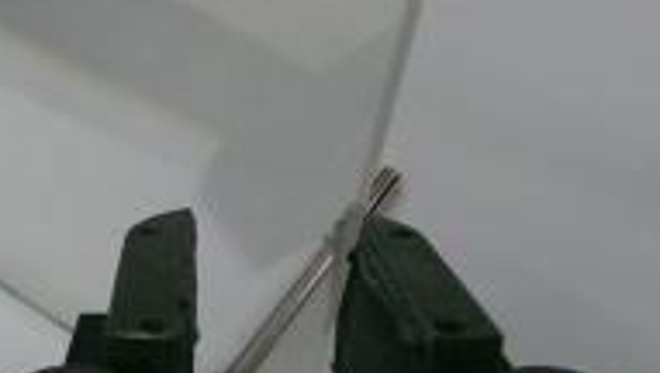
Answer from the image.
Taking the surface at (x=184, y=319) as the reference, the surface at (x=644, y=278) is farther away by 8.4 centimetres.
Measured from the camera, the closer of the surface at (x=423, y=191) and the surface at (x=513, y=50) is the surface at (x=423, y=191).
The surface at (x=412, y=101) is at a depth of 18.7 centimetres.
Looking through the camera, the surface at (x=620, y=246) is about 16.6 centimetres away.
The 3D distance between the surface at (x=620, y=246) and the surface at (x=184, y=319) comes to 11.5 centimetres.
By my estimate, the surface at (x=416, y=115) is 18.5 centimetres from the camera.
